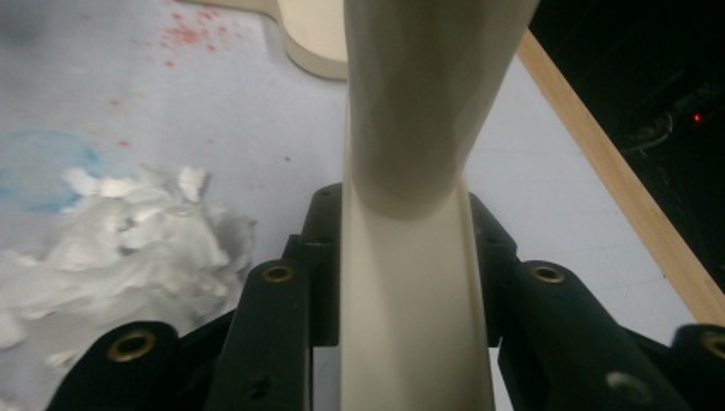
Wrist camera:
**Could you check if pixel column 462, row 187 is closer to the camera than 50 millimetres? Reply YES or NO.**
NO

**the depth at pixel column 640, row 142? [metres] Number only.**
1.568

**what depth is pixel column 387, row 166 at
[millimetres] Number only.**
80

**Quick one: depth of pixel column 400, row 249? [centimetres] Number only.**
8.1

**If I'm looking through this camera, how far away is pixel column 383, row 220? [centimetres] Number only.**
8.5

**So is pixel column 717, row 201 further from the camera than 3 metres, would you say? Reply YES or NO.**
NO

